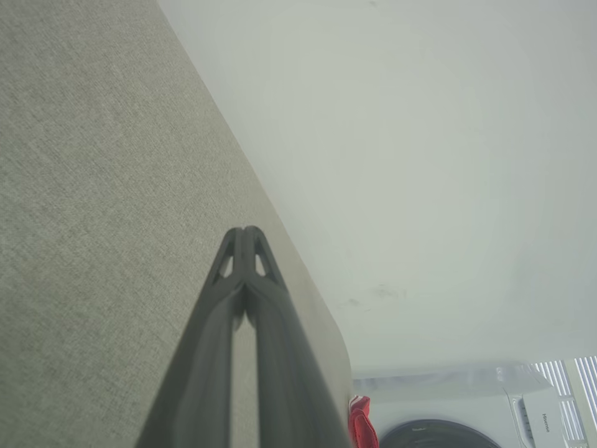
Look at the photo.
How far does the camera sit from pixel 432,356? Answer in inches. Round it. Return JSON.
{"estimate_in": 46}
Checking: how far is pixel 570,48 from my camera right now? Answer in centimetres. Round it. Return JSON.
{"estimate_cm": 55}
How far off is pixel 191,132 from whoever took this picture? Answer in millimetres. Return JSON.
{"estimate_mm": 306}
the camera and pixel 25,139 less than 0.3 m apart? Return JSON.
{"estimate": true}
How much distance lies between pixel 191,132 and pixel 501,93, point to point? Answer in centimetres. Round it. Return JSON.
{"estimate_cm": 59}
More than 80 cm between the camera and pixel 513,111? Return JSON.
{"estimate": false}
